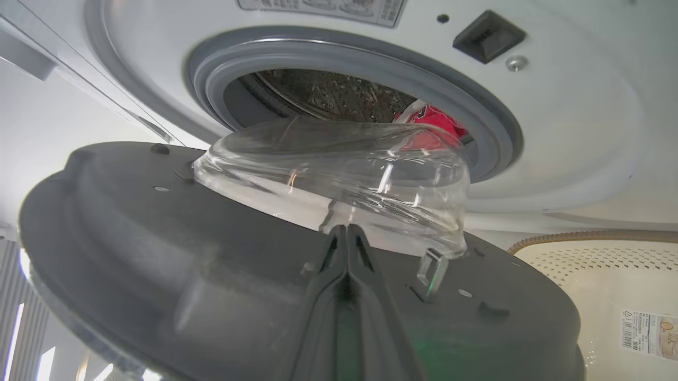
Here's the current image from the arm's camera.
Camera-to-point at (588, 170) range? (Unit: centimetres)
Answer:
22.7
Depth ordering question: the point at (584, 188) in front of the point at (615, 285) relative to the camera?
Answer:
yes
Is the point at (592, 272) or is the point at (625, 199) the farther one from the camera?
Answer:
point at (592, 272)
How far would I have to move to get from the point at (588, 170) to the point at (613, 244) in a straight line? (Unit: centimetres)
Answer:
19.1
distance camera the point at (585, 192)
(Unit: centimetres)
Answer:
26.5
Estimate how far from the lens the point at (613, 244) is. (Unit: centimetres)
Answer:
32.9
